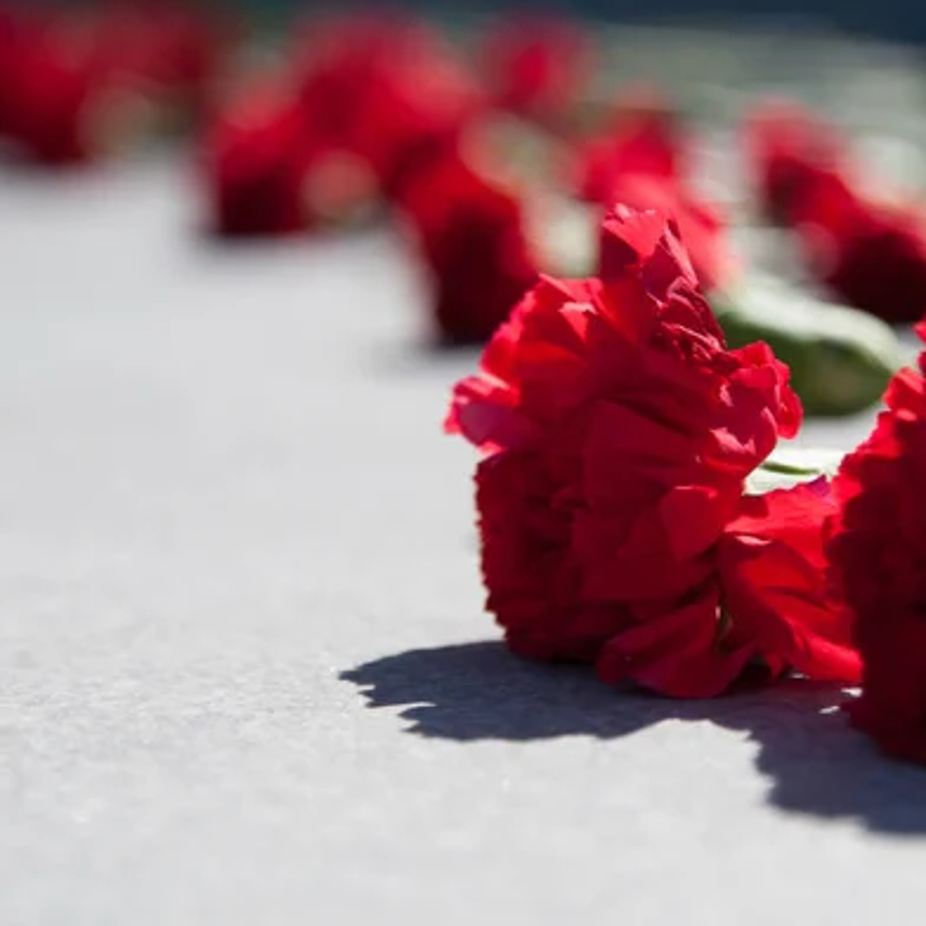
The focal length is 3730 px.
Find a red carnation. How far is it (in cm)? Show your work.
Location: (643, 485)
Opposite edges: (563, 282), (724, 688)
Apparent size = √((724 - 563)² + (688 - 282)²) = 437 px
Real size ≈ 6.1 cm
Distance from the camera = focal length · real size / apparent size = 3730 · 6.1 / 437 = 52.1 cm
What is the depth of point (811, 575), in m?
0.513
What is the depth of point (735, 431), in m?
0.515
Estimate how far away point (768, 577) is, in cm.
51.3
